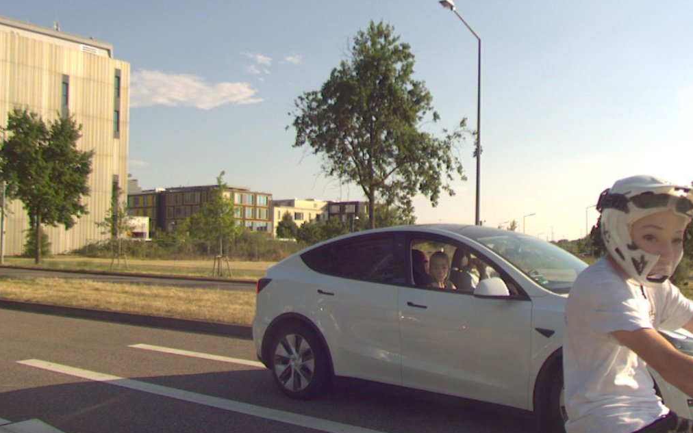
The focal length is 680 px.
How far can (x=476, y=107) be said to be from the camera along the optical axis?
2586 centimetres

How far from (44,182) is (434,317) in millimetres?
46792

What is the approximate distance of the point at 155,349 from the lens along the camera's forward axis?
9600 millimetres

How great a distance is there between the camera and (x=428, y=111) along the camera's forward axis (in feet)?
95.9

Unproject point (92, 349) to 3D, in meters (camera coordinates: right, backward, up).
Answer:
(-3.49, -9.69, -1.80)

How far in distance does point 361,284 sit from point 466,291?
941 mm

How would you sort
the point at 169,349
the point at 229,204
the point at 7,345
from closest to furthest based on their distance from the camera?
the point at 169,349 → the point at 7,345 → the point at 229,204

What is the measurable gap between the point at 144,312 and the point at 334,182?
18.6 m

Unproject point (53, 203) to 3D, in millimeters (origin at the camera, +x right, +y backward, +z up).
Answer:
(-18620, -45146, 781)

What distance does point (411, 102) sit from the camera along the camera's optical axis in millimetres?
27914

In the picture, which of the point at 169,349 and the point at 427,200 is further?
the point at 427,200

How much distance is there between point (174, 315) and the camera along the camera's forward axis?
1268 centimetres

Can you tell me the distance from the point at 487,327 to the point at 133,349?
20.1ft

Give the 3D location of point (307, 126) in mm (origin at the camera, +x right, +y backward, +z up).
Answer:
(-1616, -30037, 3798)

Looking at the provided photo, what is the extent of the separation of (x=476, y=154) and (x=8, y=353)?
759 inches

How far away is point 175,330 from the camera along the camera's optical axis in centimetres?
1160

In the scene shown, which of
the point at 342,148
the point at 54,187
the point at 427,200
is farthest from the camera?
the point at 54,187

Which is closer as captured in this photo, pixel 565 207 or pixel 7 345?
pixel 565 207

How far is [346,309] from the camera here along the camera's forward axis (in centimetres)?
600

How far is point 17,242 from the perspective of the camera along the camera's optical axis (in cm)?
7647

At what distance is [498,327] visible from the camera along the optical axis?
4.95 metres

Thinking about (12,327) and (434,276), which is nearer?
(434,276)

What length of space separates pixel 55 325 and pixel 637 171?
41.2 feet
